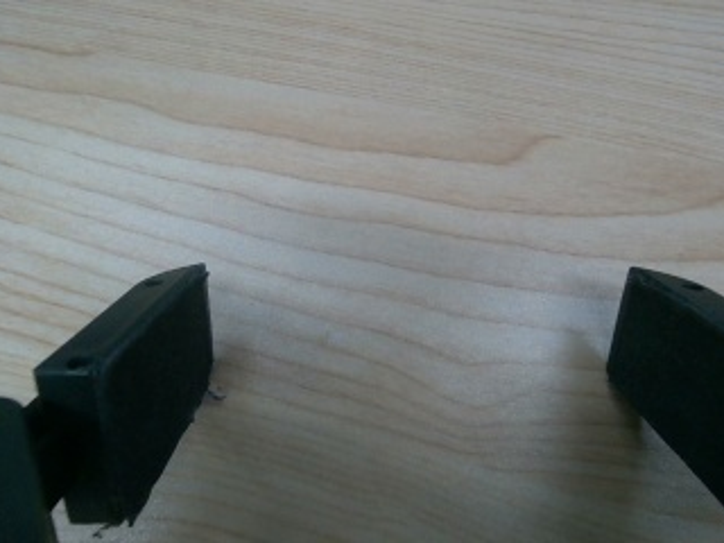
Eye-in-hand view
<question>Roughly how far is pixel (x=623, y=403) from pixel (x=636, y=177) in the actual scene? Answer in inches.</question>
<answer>2.3in</answer>
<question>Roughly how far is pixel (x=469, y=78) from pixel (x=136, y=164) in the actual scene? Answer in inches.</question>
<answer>3.7in</answer>
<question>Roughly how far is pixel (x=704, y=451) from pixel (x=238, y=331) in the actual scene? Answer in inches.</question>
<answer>3.3in</answer>
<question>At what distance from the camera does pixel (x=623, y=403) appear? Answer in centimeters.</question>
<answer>9.9cm</answer>
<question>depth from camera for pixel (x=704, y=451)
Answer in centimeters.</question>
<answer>6.9cm</answer>
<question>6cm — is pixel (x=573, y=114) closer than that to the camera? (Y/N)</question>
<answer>N</answer>
